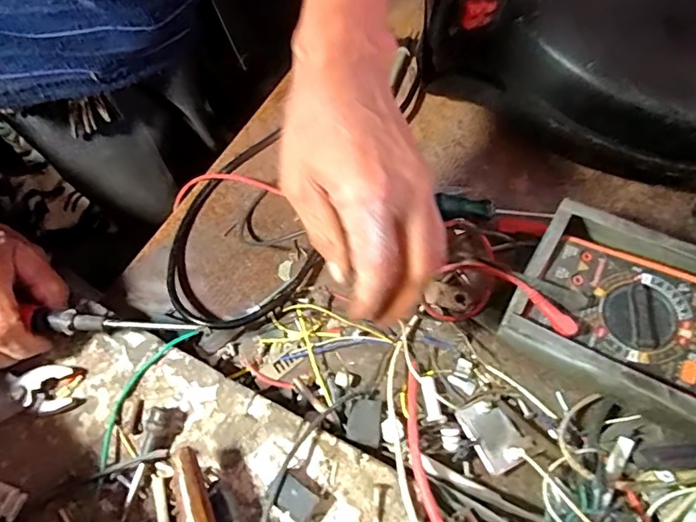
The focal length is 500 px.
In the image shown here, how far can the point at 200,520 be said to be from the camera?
0.881ft

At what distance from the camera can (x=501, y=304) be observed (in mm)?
371

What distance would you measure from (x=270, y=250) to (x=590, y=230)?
247 millimetres

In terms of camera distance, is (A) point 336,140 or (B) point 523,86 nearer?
(A) point 336,140

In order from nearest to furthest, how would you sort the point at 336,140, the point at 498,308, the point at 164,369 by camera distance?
1. the point at 336,140
2. the point at 164,369
3. the point at 498,308

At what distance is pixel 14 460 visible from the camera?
1.042 ft

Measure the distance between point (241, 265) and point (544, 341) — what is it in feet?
0.779

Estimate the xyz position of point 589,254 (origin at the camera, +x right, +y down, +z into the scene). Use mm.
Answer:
(167, -4, 345)

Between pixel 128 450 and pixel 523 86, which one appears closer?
pixel 128 450

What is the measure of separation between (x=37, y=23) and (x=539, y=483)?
48.8 cm

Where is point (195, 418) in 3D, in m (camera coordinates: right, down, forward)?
(-0.100, 0.103, 0.326)

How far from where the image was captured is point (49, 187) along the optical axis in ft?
2.760

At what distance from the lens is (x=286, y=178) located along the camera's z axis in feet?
0.926

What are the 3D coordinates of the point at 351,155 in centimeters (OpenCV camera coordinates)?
(0.2, -5.4, 25.5)

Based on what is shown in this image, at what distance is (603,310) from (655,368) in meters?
0.045

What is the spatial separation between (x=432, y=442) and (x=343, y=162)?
199 millimetres

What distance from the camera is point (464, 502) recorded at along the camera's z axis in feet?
1.021

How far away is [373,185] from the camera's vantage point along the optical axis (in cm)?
24.9

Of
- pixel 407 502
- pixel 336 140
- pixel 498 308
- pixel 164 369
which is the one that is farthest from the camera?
pixel 498 308

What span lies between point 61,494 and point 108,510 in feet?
0.103

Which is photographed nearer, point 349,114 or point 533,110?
point 349,114

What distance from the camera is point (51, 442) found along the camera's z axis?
320 mm

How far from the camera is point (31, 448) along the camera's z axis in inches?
12.65
